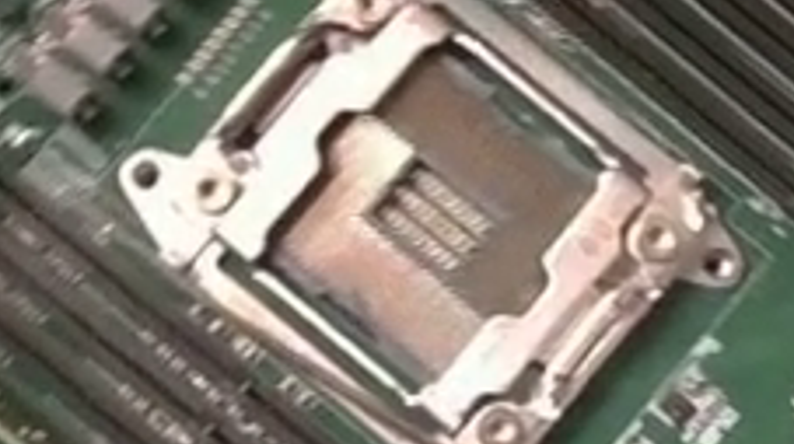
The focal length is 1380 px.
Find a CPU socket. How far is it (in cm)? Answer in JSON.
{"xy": [417, 201], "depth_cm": 26.0}
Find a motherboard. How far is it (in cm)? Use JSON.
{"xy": [215, 340], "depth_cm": 25.7}
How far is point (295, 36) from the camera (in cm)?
25.6
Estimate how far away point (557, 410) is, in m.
0.26
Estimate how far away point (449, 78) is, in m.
0.26
